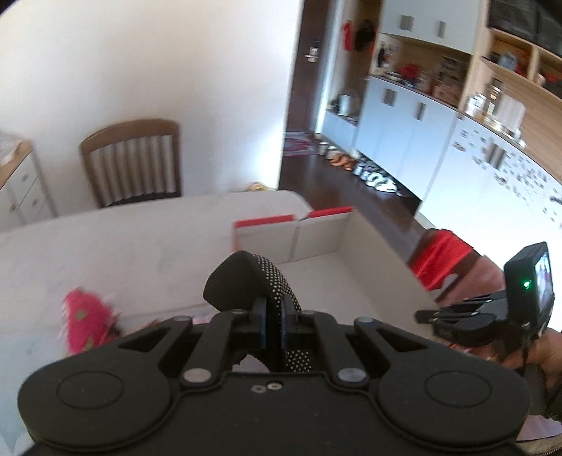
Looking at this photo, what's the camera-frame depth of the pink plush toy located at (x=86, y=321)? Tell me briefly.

Its depth is about 23.6 cm.

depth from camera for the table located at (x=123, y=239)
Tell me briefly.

45.1 cm, roughly.

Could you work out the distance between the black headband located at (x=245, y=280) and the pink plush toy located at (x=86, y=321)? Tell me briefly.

Roughly 23.7 cm.

